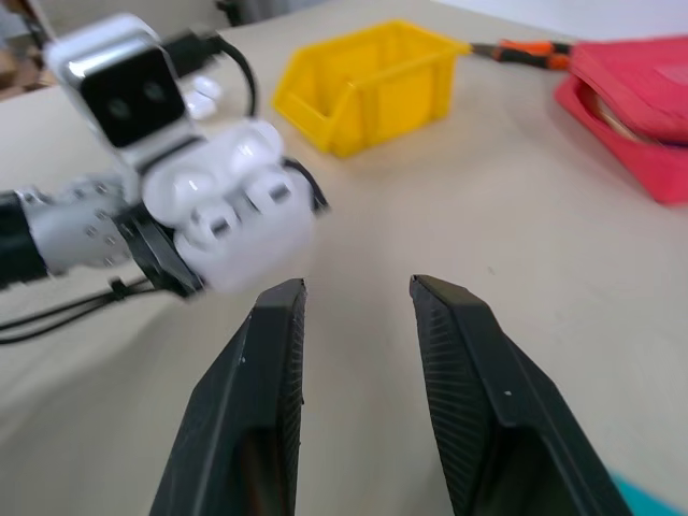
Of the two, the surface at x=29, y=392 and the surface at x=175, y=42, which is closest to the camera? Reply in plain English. The surface at x=29, y=392 and the surface at x=175, y=42 differ in depth, and the closer of them is the surface at x=175, y=42.
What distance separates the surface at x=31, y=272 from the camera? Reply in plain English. The picture puts the surface at x=31, y=272 at a depth of 24.3 centimeters.
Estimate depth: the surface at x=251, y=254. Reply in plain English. Relative to the camera, the surface at x=251, y=254 sits at a depth of 16.1 centimeters.
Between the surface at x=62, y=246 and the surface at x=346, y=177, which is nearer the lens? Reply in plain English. Measured from the camera, the closer of the surface at x=346, y=177 and the surface at x=62, y=246 is the surface at x=62, y=246.
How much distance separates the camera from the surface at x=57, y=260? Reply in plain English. The scene depth at the surface at x=57, y=260 is 24.6 centimeters.
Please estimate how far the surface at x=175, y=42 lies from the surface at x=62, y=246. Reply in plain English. The direct distance between the surface at x=175, y=42 and the surface at x=62, y=246 works out to 13.4 centimeters.
